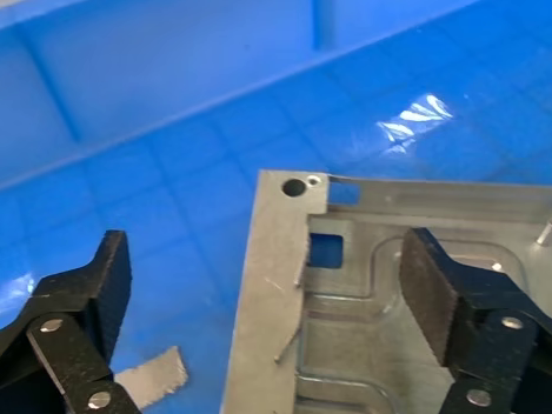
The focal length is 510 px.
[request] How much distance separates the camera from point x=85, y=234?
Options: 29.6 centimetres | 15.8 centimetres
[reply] 29.6 centimetres
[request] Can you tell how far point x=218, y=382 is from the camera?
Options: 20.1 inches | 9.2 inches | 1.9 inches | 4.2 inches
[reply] 9.2 inches
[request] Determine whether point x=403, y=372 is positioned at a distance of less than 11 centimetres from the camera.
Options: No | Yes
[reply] No
